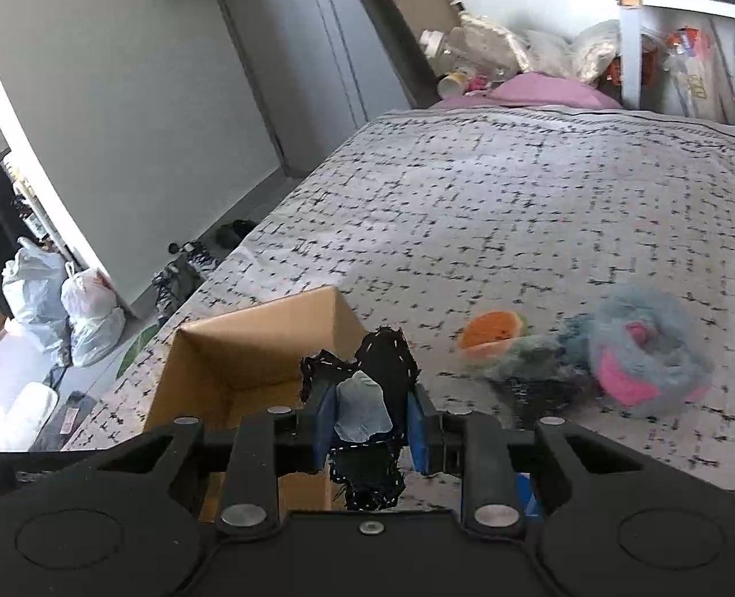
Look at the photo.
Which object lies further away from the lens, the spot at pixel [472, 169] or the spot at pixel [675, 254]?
the spot at pixel [472, 169]

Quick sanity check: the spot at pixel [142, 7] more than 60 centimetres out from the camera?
yes

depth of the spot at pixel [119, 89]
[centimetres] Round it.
approx. 113 centimetres

